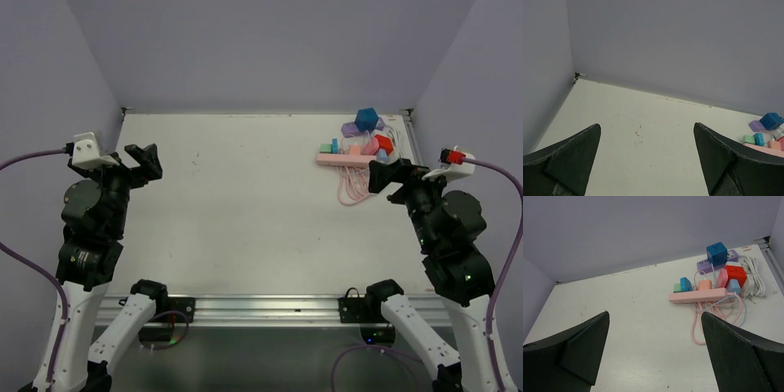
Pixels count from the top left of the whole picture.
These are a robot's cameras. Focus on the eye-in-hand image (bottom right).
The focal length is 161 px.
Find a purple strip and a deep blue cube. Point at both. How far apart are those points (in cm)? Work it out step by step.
Purple strip: at (704, 265), depth ≈ 64.7 cm
Deep blue cube: at (716, 253), depth ≈ 57.8 cm
Gap across the image ≈ 3.7 cm
Depth gap = 64.7 - 57.8 = 6.9 cm
Total distance = sqrt(gap across the image^2 + depth gap^2) = sqrt(3.7^2 + 6.9^2) = 7.8 cm
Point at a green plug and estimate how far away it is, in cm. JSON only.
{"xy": [677, 288], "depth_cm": 59.5}
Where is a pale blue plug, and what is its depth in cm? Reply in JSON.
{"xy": [733, 286], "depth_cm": 48.6}
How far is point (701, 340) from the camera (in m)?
0.504
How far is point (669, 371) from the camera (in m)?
0.481
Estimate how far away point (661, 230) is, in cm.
67.8
